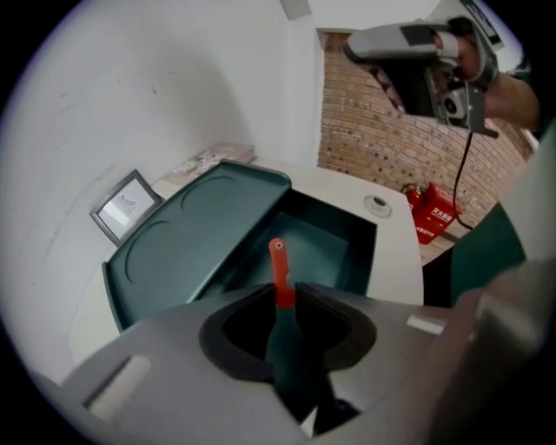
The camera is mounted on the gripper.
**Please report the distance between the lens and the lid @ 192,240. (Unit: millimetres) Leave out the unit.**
121

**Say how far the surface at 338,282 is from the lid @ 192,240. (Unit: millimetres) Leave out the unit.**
177

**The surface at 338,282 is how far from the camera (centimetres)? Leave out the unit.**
14.9

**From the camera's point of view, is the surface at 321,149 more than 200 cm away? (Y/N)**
N

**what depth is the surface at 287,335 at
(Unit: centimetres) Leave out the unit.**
11.6

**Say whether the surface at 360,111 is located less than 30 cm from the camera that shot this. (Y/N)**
N

